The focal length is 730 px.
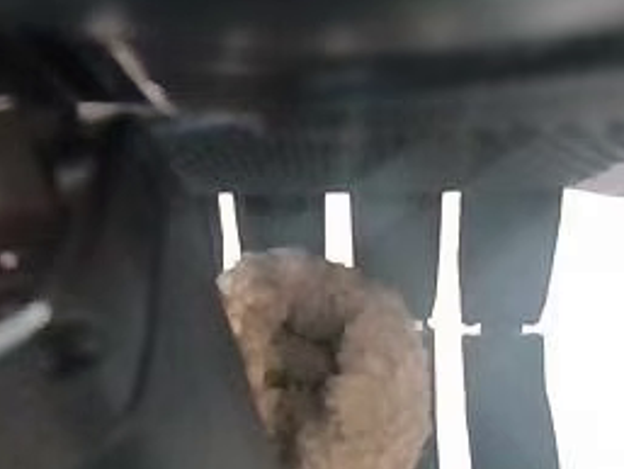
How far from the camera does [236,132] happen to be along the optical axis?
0.224 feet

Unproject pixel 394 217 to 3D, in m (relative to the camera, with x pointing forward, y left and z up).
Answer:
(0.104, -0.012, 0.002)

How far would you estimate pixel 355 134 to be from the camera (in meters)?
0.070

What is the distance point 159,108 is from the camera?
2.45 inches

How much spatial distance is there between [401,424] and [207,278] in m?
0.031

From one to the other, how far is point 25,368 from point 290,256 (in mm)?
46

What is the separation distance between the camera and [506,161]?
0.258ft

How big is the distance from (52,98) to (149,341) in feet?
0.063

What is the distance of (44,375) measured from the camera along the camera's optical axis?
51mm

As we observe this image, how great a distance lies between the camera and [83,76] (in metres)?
0.059

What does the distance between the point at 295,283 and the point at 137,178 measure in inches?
1.30

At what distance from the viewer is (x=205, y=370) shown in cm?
6.2

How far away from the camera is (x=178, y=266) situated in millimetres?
61

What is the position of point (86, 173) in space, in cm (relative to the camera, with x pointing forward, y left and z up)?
(5.9, 1.7, 0.4)

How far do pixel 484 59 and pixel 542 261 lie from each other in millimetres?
65

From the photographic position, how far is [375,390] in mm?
81

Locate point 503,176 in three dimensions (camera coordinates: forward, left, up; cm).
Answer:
(8.2, -2.1, 0.6)
